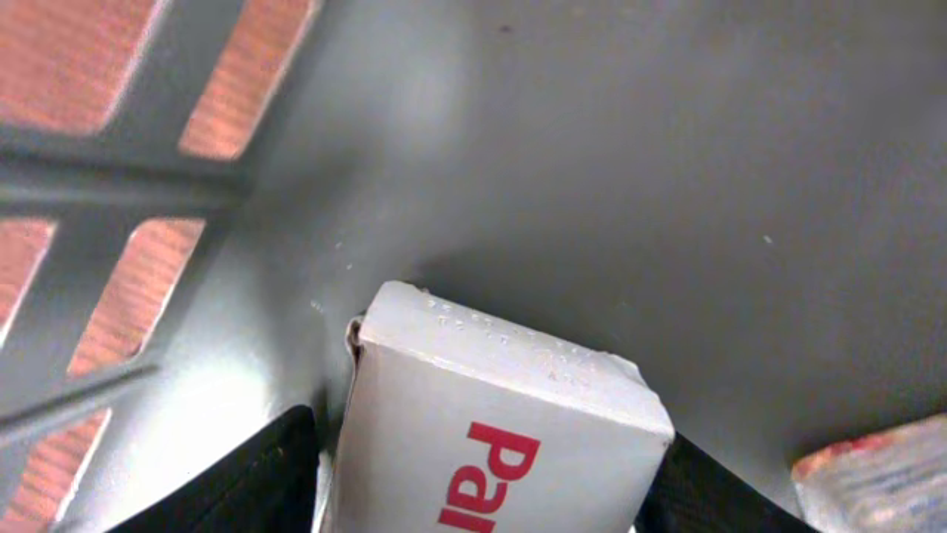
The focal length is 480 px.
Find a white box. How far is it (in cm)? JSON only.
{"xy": [503, 407], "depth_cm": 6.9}
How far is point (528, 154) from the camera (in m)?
0.088
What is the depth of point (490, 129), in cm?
8.7
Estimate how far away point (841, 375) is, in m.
0.093
